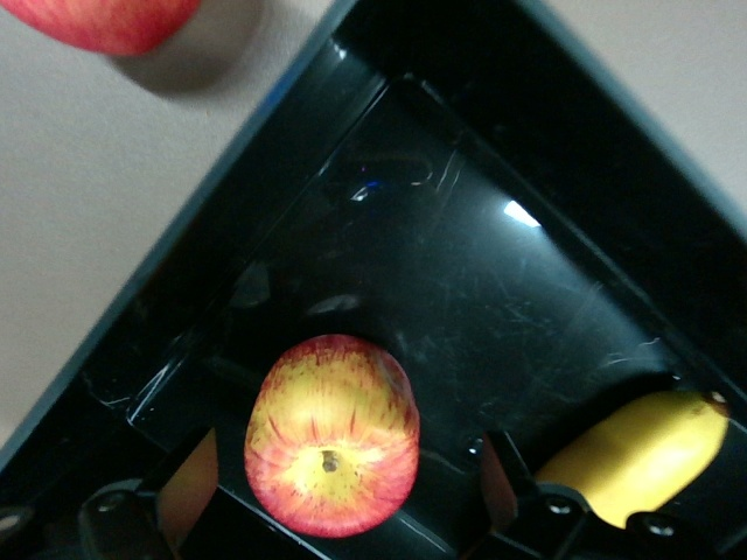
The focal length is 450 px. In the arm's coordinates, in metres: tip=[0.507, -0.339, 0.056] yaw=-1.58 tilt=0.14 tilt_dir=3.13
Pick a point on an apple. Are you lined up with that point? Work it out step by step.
Apple: pixel (333, 434)
Spot straight below the gripper: (348, 455)
Error right in the image ~ -0.005 m
Error up in the image ~ 0.012 m
Image right, in the arm's axes = (cos(yaw), sin(yaw)) = (cos(-1.58), sin(-1.58)) = (-0.009, -1.000)
Image up, in the arm's axes = (-sin(yaw), cos(yaw)) = (1.000, -0.009)
Move = error right * image right + error up * image up = -0.005 * (-0.009, -1.000) + 0.012 * (1.000, -0.009) = (0.012, 0.005) m
New position = tip + move = (0.507, -0.339) + (0.012, 0.005) = (0.519, -0.334) m
Distance to move = sqrt(0.012**2 + 0.005**2) = 0.013 m
Lined up (within 0.02 m)? 0.013 < 0.02, so yes
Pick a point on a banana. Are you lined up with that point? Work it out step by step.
Banana: pixel (634, 461)
Spot straight below the gripper: (348, 455)
Error right in the image ~ 0.123 m
Error up in the image ~ -0.025 m
Image right, in the arm's axes = (cos(yaw), sin(yaw)) = (cos(-1.58), sin(-1.58)) = (-0.009, -1.000)
Image up, in the arm's axes = (-sin(yaw), cos(yaw)) = (1.000, -0.009)
Move = error right * image right + error up * image up = 0.123 * (-0.009, -1.000) + (-0.025) * (1.000, -0.009) = (-0.026, -0.123) m
New position = tip + move = (0.507, -0.339) + (-0.026, -0.123) = (0.481, -0.462) m
Distance to move = sqrt((-0.026)**2 + (-0.123)**2) = 0.126 m
Lined up (within 0.02 m)? 0.126 >= 0.02, so no
